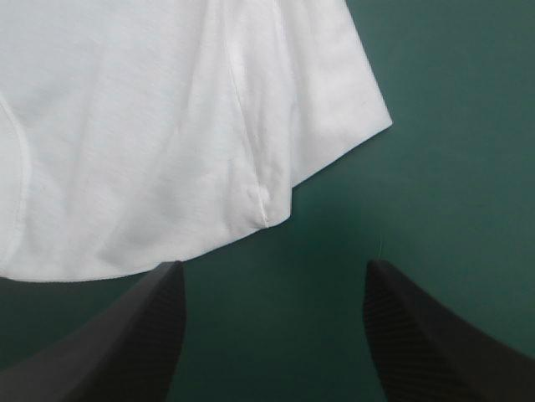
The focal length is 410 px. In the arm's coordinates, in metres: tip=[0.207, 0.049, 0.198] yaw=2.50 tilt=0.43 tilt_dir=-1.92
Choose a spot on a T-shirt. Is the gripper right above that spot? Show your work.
T-shirt: at (126, 126)
Going straight down, the gripper lands at: (293, 247)
Gap right in the picture ≈ -0.102 m
Gap up in the picture ≈ 0.070 m
Picture right, in the arm's axes = (cos(yaw), sin(yaw)) = (cos(2.50), sin(2.50)) = (-0.801, 0.598)
Picture up, in the arm's axes = (-sin(yaw), cos(yaw)) = (-0.598, -0.801)
Move = gap right × picture right + gap up × picture up = -0.102 × (-0.801, 0.598) + 0.070 × (-0.598, -0.801) = (0.040, -0.117) m
New position = tip + move = (0.207, 0.049) + (0.040, -0.117) = (0.247, -0.068) m
Distance to move = √(0.040² + (-0.117)²) = 0.124 m
Lined up (within 0.02 m)? 0.124 ≥ 0.02, so no
